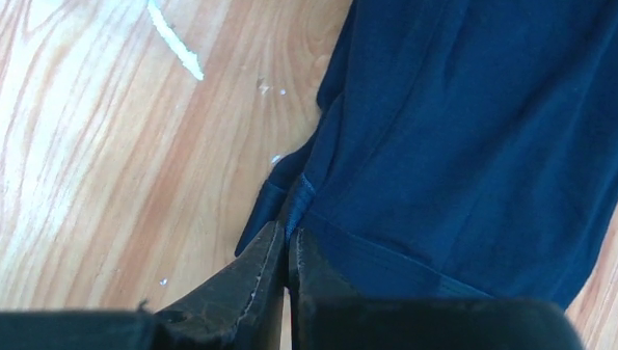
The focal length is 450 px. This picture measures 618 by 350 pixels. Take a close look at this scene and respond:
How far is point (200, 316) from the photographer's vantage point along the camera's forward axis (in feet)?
0.250

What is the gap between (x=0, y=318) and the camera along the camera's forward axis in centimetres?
3.3

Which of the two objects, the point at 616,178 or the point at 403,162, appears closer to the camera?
the point at 403,162

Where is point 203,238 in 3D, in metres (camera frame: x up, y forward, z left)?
(-0.023, 0.163, 0.039)

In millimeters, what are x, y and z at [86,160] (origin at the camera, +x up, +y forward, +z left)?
(5, 145, 73)

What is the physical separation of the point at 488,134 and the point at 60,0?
0.168 m

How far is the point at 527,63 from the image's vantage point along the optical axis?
197 mm

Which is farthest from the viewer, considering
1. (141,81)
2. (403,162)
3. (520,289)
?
(520,289)

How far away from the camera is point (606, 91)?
8.37 inches

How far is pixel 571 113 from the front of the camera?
0.667 ft

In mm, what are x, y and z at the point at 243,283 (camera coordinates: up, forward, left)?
(-23, 95, 14)

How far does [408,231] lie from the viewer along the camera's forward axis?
0.181 m

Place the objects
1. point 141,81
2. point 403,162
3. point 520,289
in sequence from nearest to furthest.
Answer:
point 141,81
point 403,162
point 520,289

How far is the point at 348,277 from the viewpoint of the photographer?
0.571 ft

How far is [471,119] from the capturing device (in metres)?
0.189

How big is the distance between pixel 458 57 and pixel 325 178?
0.250 feet

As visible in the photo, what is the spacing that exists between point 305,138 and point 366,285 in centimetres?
6.3

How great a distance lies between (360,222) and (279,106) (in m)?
0.055

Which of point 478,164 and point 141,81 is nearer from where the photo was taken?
point 141,81

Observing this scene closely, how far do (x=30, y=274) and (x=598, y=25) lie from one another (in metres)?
0.252

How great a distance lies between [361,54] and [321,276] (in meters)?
0.100

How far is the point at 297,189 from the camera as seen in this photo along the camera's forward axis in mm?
163

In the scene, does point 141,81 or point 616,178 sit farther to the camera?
point 616,178
